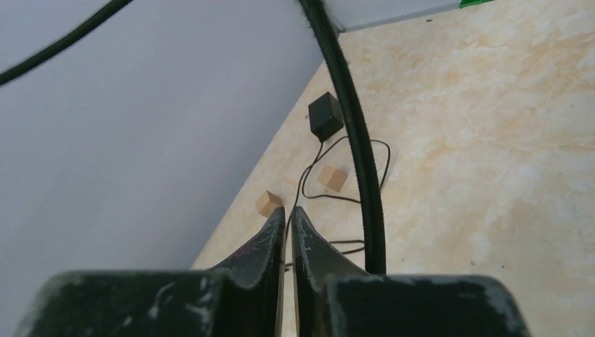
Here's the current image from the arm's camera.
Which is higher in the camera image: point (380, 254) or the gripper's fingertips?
The gripper's fingertips
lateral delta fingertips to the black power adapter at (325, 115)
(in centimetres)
Right 4.8 cm
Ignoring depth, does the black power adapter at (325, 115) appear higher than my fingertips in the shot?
Yes
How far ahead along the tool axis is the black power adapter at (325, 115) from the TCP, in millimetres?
292 mm
